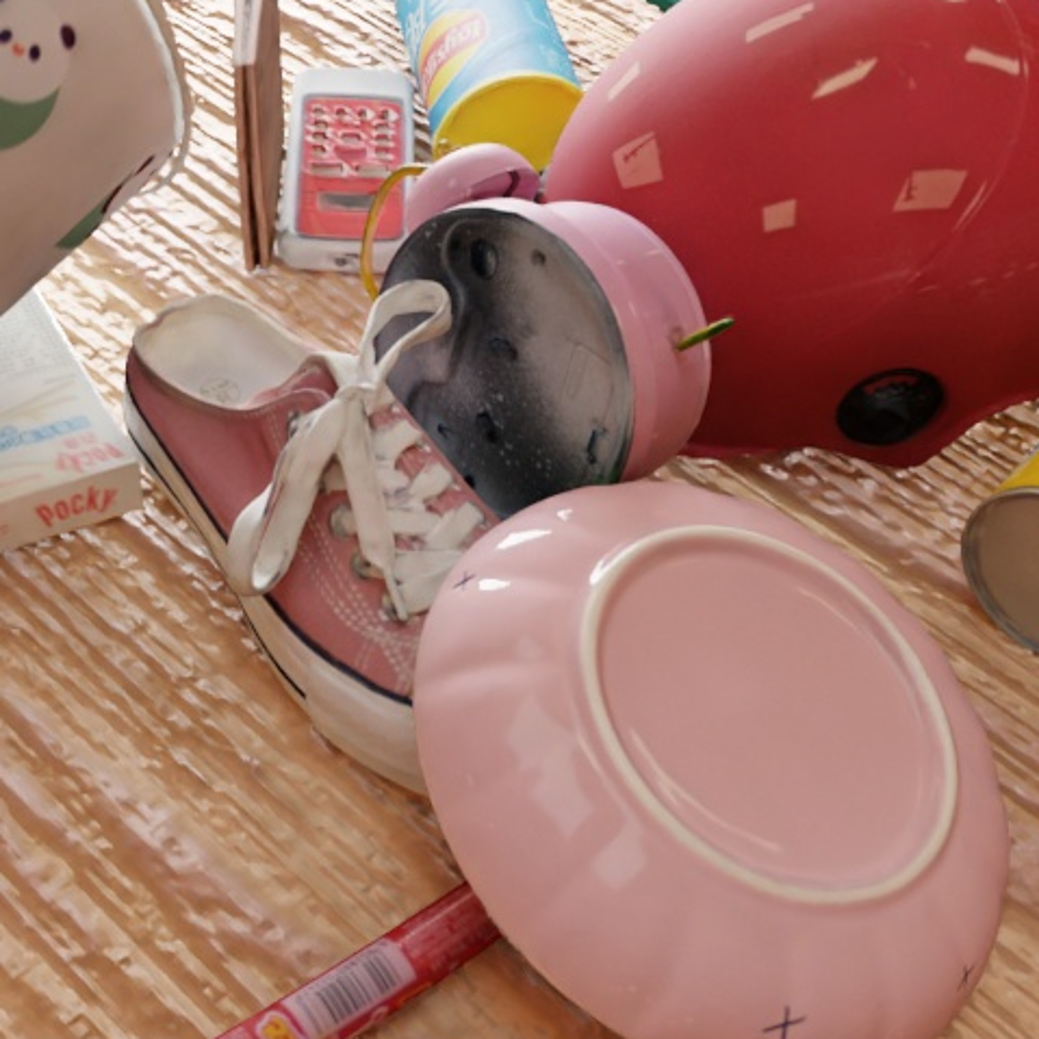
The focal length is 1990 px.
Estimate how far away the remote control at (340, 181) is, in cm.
85.4
